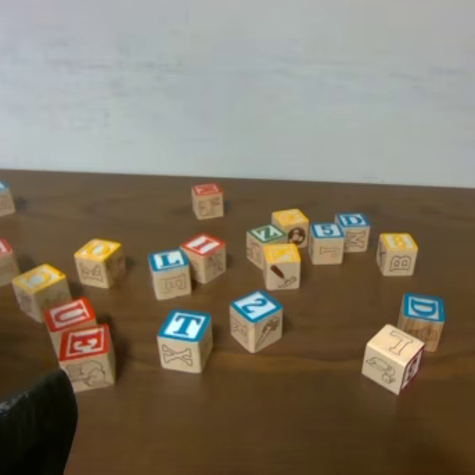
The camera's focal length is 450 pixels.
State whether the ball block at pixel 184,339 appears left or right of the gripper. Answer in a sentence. With respect to the fingers, the ball block at pixel 184,339 is located on the left.
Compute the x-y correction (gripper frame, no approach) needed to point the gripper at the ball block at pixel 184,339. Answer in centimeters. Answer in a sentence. The alignment correction needed for the ball block at pixel 184,339 in the gripper's frame is 7.6 centimeters left and 11.2 centimeters down.
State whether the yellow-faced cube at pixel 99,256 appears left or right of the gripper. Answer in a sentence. With respect to the fingers, the yellow-faced cube at pixel 99,256 is located on the left.
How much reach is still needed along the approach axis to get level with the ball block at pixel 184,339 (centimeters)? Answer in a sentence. The approach-axis offset between the TCP and the ball block at pixel 184,339 is 17.8 centimeters.
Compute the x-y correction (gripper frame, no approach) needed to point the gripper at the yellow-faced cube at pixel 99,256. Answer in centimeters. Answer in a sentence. To line the gripper up with the yellow-faced cube at pixel 99,256 in its own frame, it should move 17.1 centimeters left and 9.6 centimeters down.
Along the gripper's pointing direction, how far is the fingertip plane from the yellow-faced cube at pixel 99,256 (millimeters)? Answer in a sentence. Along the tool axis, the yellow-faced cube at pixel 99,256 sits beyond the tool tip by 274 millimeters.
